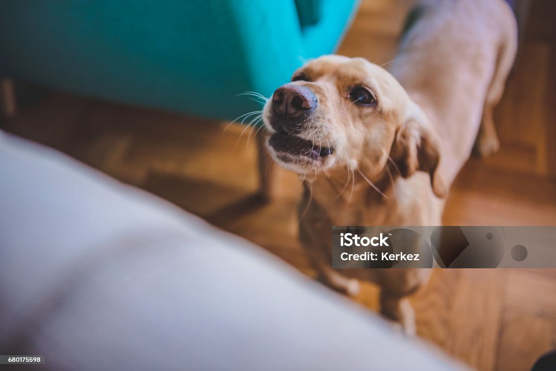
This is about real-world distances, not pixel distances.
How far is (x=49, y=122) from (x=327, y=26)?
0.73m

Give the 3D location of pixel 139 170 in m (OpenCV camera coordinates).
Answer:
(-0.28, -0.03, 0.86)

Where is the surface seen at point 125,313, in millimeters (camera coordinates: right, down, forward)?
(-97, 81, 270)

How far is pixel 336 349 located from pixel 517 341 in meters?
0.34

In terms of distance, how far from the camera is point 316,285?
0.35 meters

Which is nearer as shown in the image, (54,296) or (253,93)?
(54,296)

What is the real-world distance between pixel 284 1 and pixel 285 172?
0.69 ft

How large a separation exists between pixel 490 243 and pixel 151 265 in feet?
1.05

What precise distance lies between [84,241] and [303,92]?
203mm

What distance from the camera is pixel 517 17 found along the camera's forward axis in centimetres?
56

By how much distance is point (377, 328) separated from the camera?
0.96ft

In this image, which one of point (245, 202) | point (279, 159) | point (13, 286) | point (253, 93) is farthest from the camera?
point (245, 202)

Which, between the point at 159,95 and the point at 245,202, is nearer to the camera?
the point at 159,95

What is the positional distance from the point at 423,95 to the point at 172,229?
27cm

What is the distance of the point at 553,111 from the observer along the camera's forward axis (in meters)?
0.69

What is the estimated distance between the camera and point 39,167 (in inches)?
13.2

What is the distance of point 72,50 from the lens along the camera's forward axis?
61 cm

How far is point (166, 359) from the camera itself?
0.26 meters

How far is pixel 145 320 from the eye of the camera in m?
0.27

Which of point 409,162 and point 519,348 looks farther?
point 519,348

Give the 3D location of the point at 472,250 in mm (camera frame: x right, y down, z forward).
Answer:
(194, 65, 424)

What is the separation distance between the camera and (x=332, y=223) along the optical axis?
1.55 ft

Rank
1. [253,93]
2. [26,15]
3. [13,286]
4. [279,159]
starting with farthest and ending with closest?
[26,15], [253,93], [279,159], [13,286]
